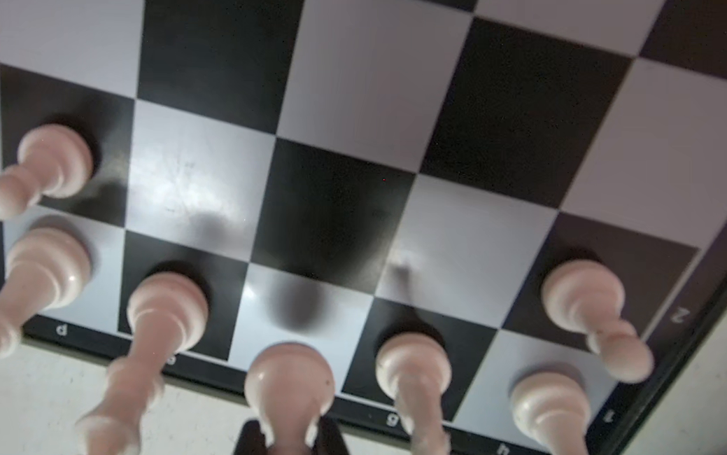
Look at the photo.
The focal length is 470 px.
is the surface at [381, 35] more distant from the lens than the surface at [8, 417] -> No.
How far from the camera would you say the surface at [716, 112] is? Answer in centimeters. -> 10.2 cm.
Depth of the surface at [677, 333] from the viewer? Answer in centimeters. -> 12.7 cm.
